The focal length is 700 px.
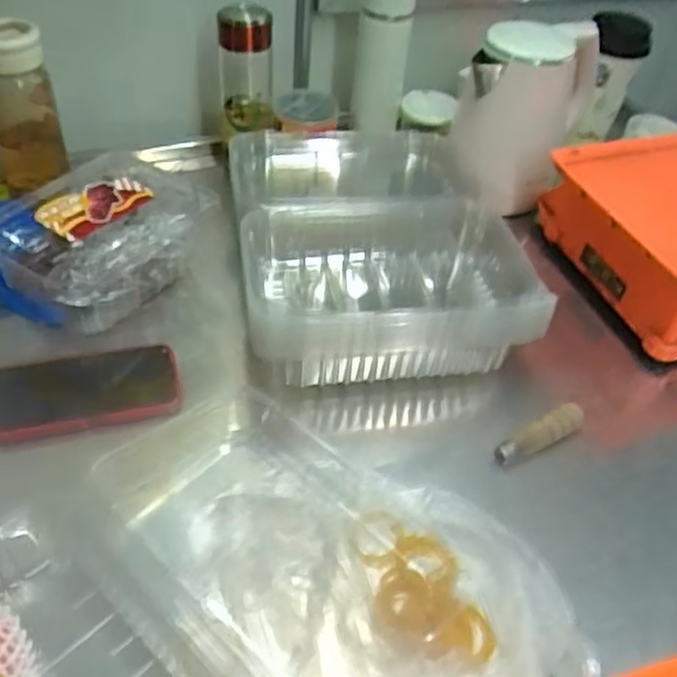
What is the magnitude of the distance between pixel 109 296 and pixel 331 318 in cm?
26.6

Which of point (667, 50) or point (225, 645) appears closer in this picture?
point (225, 645)

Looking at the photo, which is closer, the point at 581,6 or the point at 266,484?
the point at 266,484

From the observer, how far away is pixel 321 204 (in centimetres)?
73.7

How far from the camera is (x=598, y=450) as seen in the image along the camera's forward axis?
2.127 ft

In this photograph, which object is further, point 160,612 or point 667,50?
point 667,50

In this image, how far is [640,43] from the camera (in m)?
0.903

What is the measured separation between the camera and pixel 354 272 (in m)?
0.758

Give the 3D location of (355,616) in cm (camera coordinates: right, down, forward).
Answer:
(1.3, 20.3, 51.2)

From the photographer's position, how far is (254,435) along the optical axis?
2.040ft

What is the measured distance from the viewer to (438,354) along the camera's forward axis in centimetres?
65.1

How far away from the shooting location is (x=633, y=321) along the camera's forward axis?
29.00 inches

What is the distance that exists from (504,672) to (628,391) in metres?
0.329

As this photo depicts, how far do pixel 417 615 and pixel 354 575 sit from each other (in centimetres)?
5.6

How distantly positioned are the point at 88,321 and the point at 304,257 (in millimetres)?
232

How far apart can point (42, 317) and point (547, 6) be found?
2.677 ft

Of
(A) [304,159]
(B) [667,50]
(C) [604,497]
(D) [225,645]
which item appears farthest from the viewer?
(B) [667,50]

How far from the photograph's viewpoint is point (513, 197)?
0.881 metres

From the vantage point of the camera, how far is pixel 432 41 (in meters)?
0.995

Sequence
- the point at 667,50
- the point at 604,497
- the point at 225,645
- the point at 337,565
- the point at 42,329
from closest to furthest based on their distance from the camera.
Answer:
the point at 225,645, the point at 337,565, the point at 604,497, the point at 42,329, the point at 667,50

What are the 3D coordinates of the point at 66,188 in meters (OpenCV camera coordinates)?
(-0.279, -0.153, 0.717)

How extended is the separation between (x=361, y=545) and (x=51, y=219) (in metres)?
0.415

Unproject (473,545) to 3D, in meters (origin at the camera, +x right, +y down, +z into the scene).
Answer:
(0.106, 0.163, 0.553)
